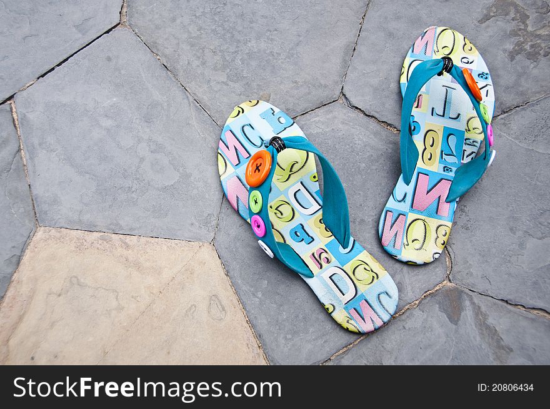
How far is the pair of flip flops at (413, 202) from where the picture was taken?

Looks like 73.4 centimetres.

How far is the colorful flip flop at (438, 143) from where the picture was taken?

Looks like 76.1 centimetres.

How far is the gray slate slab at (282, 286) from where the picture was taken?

Looks like 71.5 centimetres.

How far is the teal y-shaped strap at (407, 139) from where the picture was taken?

Looks like 72.5 centimetres.

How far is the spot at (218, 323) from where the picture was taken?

Looks like 70.2 centimetres.

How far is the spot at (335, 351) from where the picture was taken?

Looks like 69.6 centimetres.

